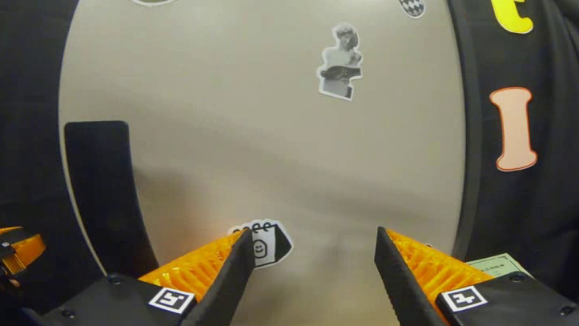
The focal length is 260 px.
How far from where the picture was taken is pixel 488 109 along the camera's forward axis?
0.57 m

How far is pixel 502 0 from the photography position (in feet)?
1.54

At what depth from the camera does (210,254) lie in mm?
123

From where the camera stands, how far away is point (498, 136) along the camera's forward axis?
0.57m

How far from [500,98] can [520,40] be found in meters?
0.27

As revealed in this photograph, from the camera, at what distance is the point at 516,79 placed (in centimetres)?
52.0

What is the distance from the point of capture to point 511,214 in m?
0.58

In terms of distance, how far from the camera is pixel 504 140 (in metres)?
0.57

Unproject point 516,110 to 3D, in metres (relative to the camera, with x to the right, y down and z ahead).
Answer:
(0.690, -0.153, 0.539)

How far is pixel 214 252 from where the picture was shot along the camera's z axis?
125 millimetres

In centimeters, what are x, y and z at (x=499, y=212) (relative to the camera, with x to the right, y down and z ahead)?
(65.2, 21.3, 60.3)

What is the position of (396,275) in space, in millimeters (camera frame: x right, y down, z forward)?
(49, 64, 107)

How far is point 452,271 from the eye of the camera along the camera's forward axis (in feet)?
0.29
